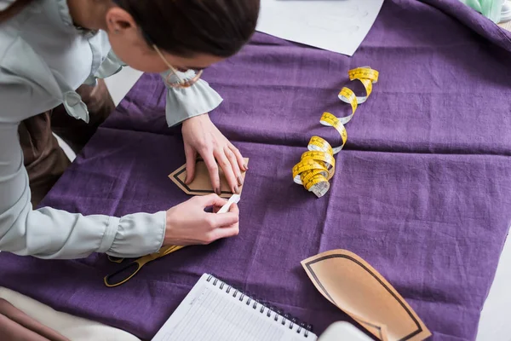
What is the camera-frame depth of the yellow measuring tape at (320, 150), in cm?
92.2
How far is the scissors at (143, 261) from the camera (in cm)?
83.3
